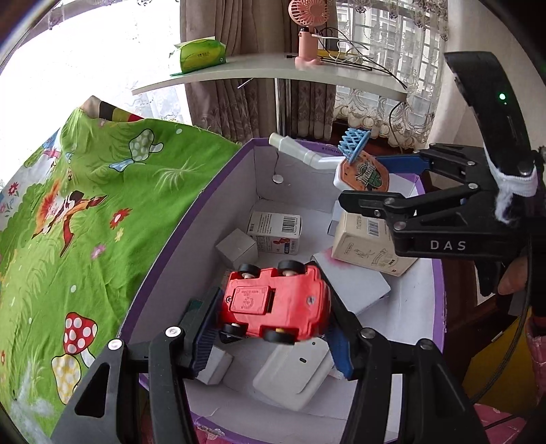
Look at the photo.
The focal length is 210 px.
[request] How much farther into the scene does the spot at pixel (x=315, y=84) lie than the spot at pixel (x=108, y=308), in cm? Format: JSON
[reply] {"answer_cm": 90.2}
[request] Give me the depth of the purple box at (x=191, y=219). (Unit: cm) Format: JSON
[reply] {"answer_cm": 19.8}
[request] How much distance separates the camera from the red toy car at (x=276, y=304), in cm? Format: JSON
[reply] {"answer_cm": 8.0}
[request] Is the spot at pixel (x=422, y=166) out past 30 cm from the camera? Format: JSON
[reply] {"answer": false}
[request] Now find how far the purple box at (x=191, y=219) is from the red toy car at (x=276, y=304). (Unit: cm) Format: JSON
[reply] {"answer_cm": 14.9}
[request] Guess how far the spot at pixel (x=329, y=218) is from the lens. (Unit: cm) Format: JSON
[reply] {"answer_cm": 33.1}
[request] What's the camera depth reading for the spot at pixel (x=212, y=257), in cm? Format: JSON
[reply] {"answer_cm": 25.2}
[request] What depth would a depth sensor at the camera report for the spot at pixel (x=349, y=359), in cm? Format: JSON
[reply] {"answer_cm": 6.4}
